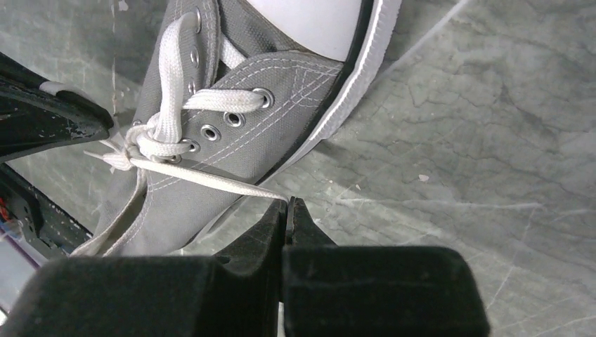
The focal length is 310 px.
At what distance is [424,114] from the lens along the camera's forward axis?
0.133m

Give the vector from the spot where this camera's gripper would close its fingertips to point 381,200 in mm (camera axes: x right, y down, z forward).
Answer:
(46, -1, 9)

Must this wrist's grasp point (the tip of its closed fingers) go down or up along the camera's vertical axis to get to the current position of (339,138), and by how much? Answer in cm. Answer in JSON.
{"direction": "up", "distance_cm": 3.3}

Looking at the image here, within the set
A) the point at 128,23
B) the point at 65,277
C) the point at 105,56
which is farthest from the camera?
the point at 105,56

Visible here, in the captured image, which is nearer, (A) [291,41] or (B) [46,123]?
(A) [291,41]

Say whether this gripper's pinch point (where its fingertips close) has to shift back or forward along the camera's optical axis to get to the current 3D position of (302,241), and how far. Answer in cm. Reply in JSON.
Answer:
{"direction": "back", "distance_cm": 6.2}

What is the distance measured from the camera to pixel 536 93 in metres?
0.112

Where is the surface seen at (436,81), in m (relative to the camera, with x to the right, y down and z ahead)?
(0.055, -0.035, 0.125)

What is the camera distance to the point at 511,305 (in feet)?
0.486

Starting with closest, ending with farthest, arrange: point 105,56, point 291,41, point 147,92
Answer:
point 291,41
point 147,92
point 105,56

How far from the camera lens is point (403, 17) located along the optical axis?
0.399ft

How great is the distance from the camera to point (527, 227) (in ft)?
0.431

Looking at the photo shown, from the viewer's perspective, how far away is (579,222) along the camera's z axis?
0.400ft

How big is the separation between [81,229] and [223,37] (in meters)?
0.339

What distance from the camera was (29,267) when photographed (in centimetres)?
47.8

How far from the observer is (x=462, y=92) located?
4.83 inches

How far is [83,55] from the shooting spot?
0.221 meters

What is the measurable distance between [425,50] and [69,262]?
0.428 feet

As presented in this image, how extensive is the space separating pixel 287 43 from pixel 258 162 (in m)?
0.055

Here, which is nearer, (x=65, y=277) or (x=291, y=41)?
(x=65, y=277)

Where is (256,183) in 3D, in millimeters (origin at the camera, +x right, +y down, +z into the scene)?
(-25, 9, 161)

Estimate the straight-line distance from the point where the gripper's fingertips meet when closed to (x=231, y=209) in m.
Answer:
0.077

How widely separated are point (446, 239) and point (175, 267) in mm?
147

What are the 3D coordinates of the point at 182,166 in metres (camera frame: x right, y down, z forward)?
(-0.060, 0.000, 0.150)

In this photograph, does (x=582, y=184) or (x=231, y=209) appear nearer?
(x=582, y=184)

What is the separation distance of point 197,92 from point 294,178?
0.076 metres

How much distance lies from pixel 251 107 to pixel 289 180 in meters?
0.070
